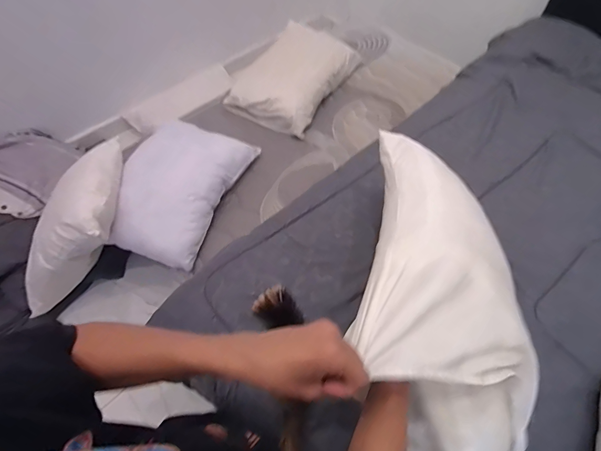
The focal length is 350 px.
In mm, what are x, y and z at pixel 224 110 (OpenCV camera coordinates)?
(-335, -516, 1580)

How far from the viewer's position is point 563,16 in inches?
52.62

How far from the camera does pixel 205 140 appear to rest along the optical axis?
1.423 m

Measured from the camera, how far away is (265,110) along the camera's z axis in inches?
60.61

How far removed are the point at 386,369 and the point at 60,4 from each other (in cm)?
156.5

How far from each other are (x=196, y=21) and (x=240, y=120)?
26.17 inches

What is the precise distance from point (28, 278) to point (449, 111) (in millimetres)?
1539

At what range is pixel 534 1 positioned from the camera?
1.355 metres

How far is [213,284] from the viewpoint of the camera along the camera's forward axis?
87.4cm

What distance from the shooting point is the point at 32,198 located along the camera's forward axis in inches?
57.94

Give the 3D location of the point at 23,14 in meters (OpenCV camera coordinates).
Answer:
(-0.867, -0.665, 1.162)

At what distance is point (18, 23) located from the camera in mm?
1173

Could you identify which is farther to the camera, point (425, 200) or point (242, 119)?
point (242, 119)

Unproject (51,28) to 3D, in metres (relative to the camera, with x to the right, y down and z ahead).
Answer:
(-0.865, -0.692, 1.284)

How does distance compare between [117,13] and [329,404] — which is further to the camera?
[117,13]

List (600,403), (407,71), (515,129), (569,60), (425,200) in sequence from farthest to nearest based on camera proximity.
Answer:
(407,71) > (569,60) > (515,129) > (600,403) > (425,200)

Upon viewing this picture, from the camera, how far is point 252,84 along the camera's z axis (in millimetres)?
1673

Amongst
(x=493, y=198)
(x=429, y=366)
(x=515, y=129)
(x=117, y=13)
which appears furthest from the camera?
(x=117, y=13)

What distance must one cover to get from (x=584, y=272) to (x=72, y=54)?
190.7 cm

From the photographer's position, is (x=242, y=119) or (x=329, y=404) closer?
(x=329, y=404)

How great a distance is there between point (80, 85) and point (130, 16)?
36.8 cm

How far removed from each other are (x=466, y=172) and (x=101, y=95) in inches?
65.14

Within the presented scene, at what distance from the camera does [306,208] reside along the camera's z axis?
3.263 ft
